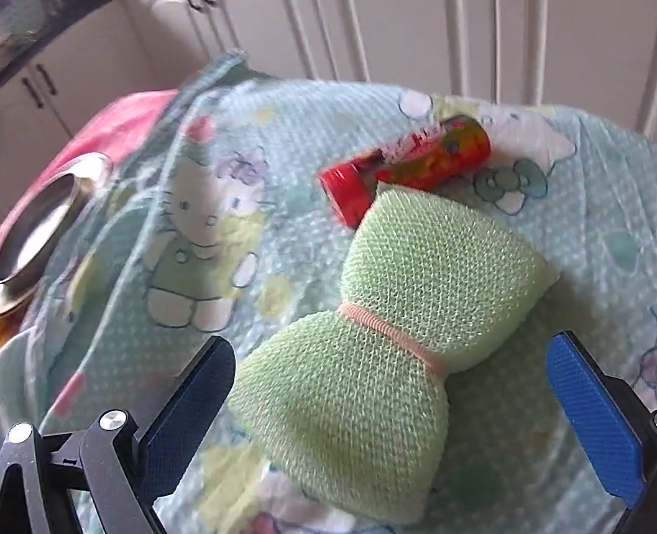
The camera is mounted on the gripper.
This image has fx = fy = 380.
Query: For the spot at (583, 130) and the spot at (598, 314), whose distance to the camera is larger? Answer in a sentence.
Result: Looking at the spot at (583, 130) and the spot at (598, 314), the one further back is the spot at (583, 130).
Query: For the spot at (390, 400) and the spot at (207, 174), whose distance to the camera is larger? Answer in a sentence.
Result: Looking at the spot at (390, 400) and the spot at (207, 174), the one further back is the spot at (207, 174).
Query: For the spot at (204, 494) and the spot at (319, 193), whose distance to the camera is larger? Answer in a sentence.
Result: Looking at the spot at (204, 494) and the spot at (319, 193), the one further back is the spot at (319, 193).
Query: What depth would a depth sensor at the camera report for the spot at (194, 480)? In centimeters, please. A rough figure will do. Answer in a sentence.
Result: The scene depth at the spot at (194, 480) is 14 cm.
